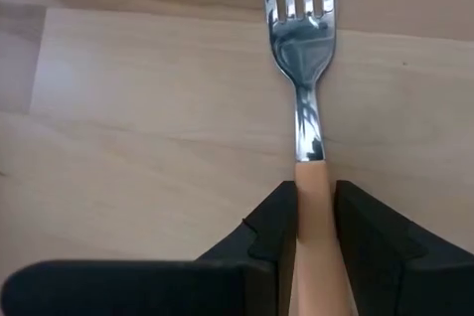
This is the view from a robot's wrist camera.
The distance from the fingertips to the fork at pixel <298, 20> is 6.2 cm.
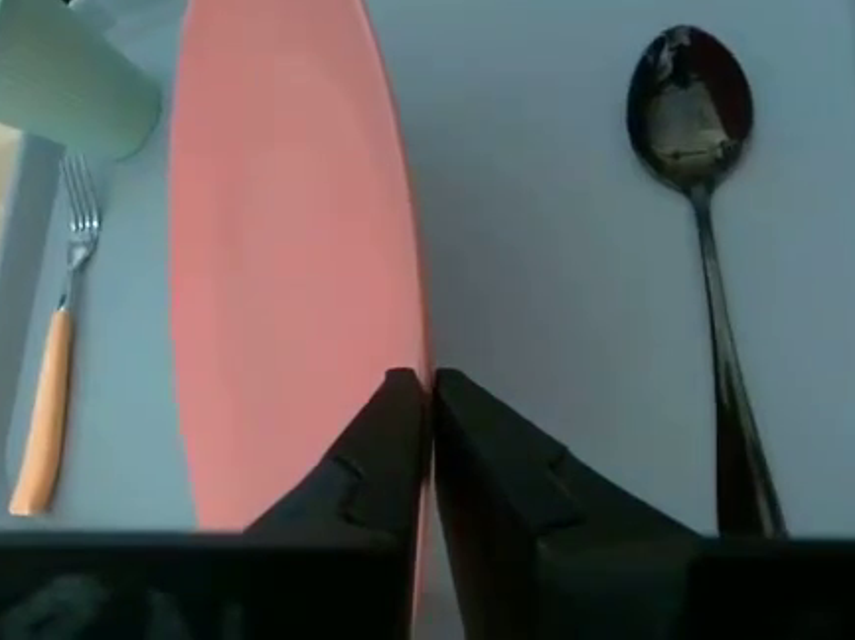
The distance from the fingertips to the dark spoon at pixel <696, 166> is 15.4 cm.
